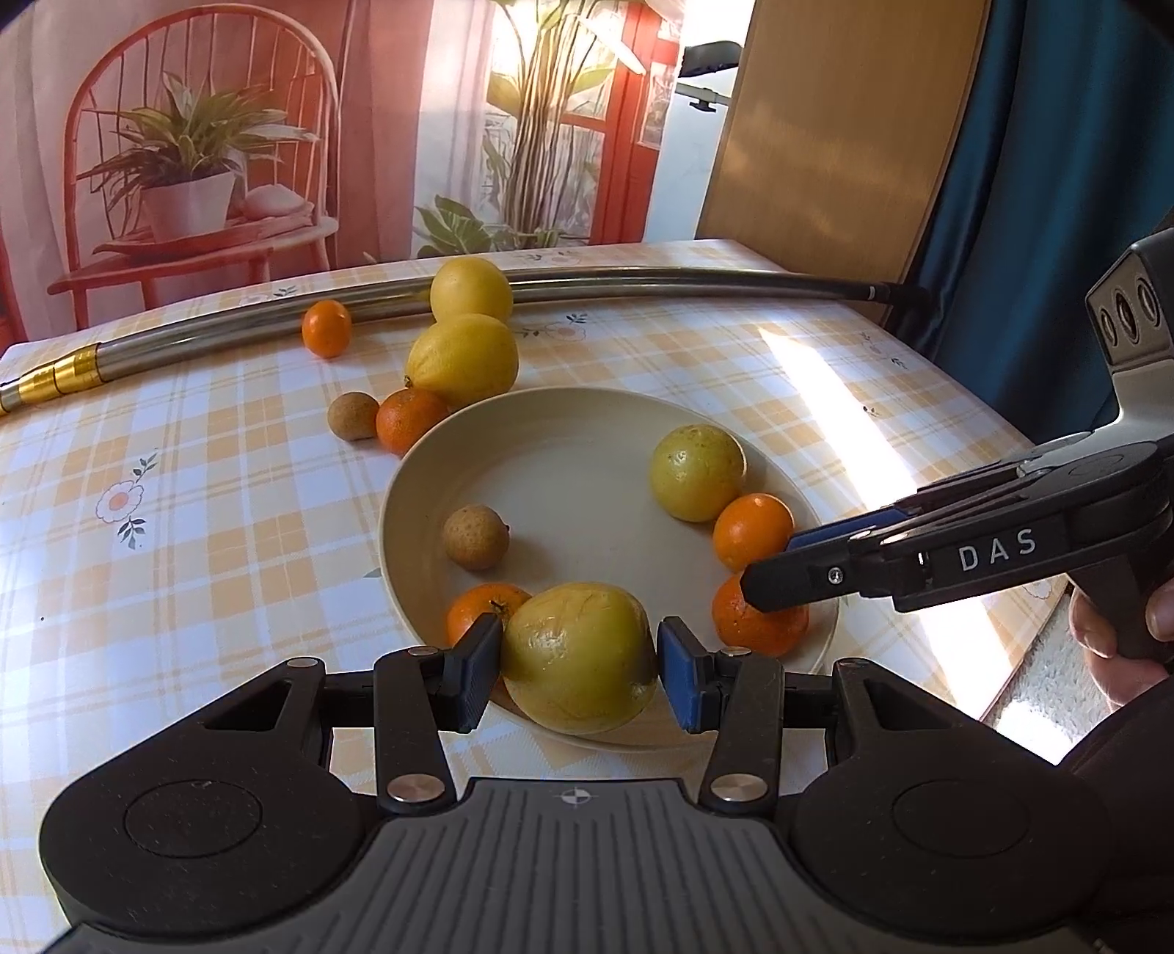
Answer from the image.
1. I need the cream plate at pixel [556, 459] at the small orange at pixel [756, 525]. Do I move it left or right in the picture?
right
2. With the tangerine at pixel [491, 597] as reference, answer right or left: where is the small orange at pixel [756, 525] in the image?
right
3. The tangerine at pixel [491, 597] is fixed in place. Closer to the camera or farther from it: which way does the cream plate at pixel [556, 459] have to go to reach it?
closer
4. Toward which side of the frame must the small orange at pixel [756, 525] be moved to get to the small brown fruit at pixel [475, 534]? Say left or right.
left
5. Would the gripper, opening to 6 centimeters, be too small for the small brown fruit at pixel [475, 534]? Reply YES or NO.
NO
